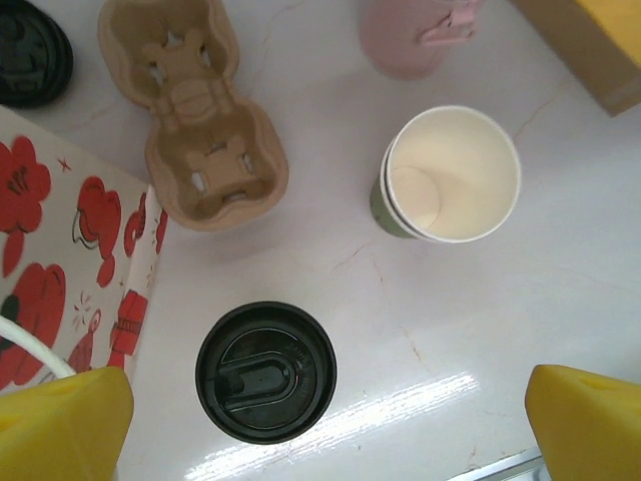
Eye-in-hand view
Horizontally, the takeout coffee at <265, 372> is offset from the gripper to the left.
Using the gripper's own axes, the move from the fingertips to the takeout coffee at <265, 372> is 3.5 cm left, 10.2 cm down and 10.9 cm forward.
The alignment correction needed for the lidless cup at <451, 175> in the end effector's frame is 10.5 cm right and 2.2 cm down.
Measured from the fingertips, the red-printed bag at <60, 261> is 16.2 cm away.
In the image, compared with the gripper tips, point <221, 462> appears lower.
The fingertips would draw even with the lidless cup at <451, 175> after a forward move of 25.1 cm.
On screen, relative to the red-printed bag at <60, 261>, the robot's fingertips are lower.
